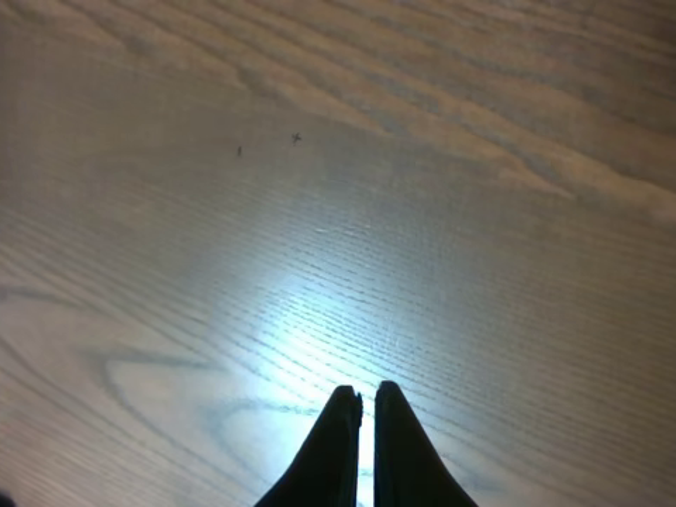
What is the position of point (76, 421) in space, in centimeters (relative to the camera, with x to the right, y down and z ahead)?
(-20.0, 12.9, 36.2)

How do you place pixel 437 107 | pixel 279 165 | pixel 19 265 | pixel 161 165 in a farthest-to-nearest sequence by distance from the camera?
1. pixel 19 265
2. pixel 161 165
3. pixel 279 165
4. pixel 437 107

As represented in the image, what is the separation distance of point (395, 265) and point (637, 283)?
0.134m

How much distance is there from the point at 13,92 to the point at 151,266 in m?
0.155

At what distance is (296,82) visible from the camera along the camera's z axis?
27.2 centimetres

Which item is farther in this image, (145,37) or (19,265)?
(19,265)

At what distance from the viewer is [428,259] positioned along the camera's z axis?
268 millimetres

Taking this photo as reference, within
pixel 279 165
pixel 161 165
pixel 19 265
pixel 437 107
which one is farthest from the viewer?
pixel 19 265

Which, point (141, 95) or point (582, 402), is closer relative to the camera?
point (582, 402)

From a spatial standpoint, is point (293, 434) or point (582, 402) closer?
point (582, 402)

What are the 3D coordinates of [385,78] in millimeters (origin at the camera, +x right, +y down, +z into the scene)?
(27, -100, 258)

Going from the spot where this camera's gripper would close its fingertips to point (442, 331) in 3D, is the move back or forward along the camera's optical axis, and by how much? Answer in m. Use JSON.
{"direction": "forward", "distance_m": 0.178}

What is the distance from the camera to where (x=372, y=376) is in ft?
0.950

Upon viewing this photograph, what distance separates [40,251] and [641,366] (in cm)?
40.4

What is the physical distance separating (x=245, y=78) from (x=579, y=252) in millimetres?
220

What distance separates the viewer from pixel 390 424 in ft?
0.241

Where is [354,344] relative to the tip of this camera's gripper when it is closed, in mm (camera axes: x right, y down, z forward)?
(5, 23, 194)

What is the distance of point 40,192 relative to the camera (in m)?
0.336

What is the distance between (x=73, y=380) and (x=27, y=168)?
160mm

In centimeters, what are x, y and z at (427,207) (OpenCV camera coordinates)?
(5.2, -2.7, 26.3)

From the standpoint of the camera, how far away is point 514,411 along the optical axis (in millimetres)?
268

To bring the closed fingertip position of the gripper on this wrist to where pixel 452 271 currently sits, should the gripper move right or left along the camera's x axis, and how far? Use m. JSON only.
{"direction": "right", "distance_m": 0.062}

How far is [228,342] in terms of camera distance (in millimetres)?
314

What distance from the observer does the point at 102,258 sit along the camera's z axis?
331 millimetres

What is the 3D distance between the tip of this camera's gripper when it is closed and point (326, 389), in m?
0.212

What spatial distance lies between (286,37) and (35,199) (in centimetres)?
21.6

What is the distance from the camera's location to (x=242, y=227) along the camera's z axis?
0.297 metres
